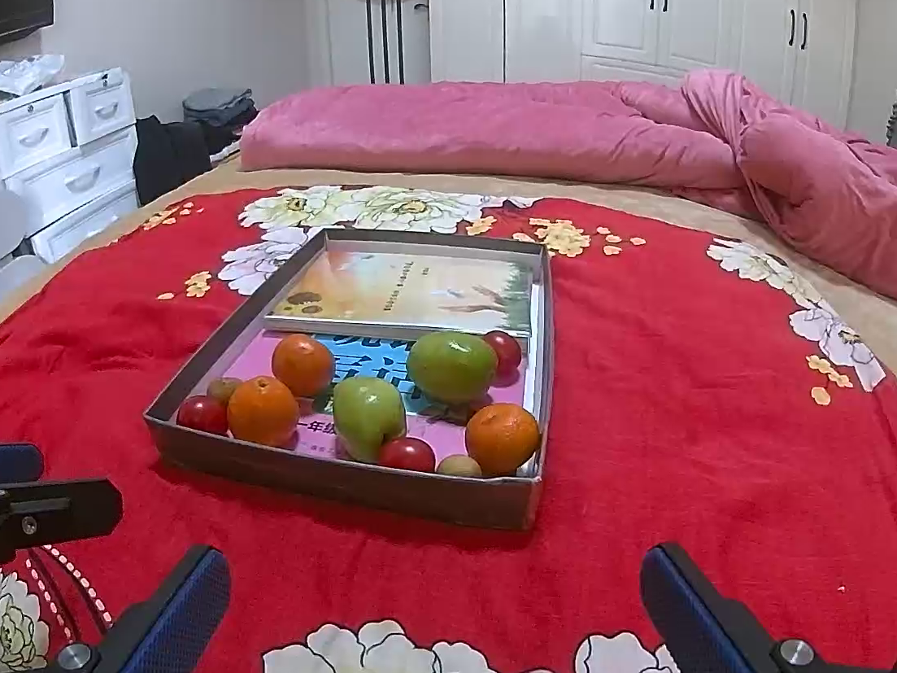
would the orange seen at (500, 434) be more than 1in across
Reply YES or NO.
YES

For my depth test, please say which of the pink quilt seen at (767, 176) and the orange seen at (500, 434) is the farther object.
pink quilt

